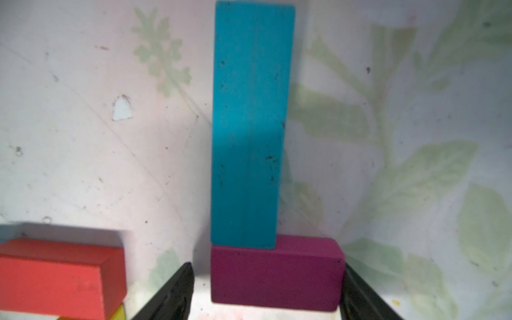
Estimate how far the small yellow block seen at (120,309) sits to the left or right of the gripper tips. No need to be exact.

8 cm to the left

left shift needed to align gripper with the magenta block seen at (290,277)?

No

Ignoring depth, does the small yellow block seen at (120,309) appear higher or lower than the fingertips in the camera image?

Lower

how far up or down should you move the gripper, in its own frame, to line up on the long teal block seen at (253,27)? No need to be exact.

10 cm up

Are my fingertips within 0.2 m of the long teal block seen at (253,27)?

Yes

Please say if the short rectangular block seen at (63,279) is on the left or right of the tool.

Left

